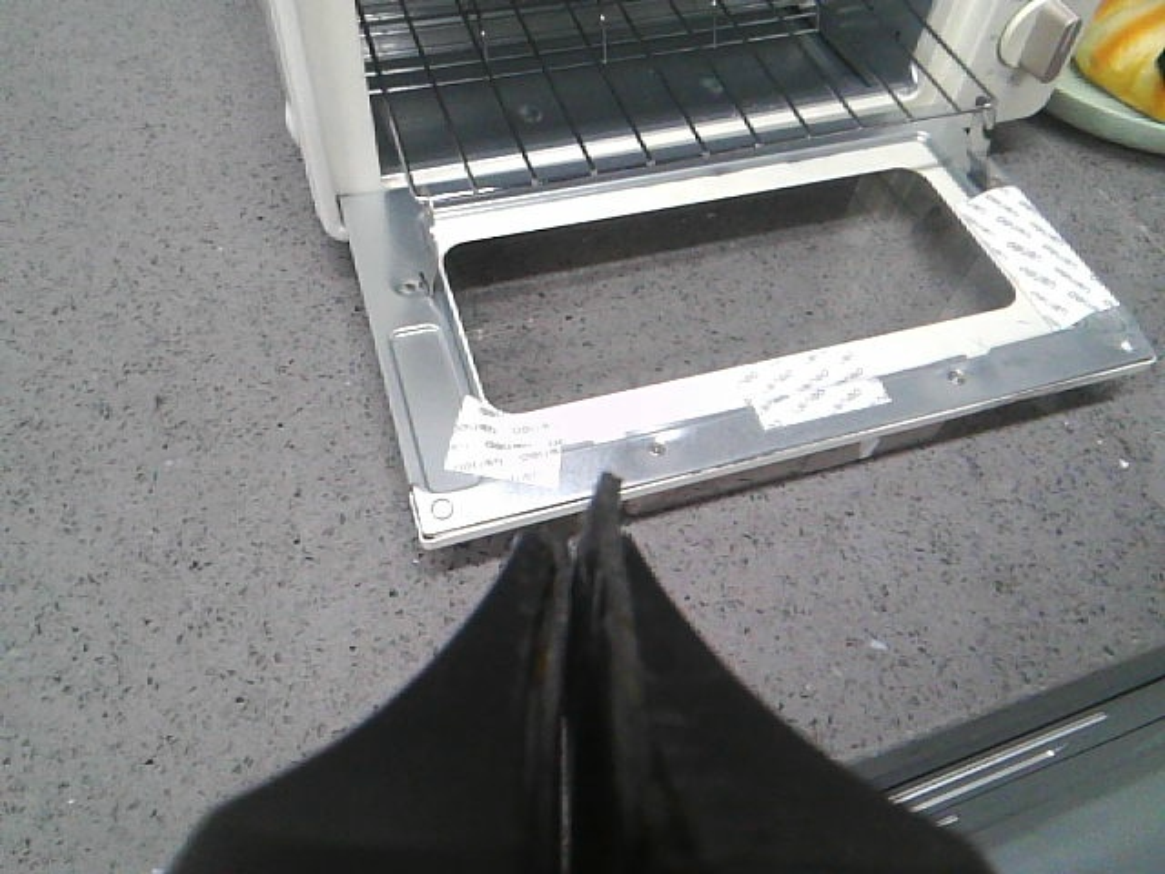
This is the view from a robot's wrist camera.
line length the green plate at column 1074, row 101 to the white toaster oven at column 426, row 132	0.339 meters
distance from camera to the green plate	0.472 meters
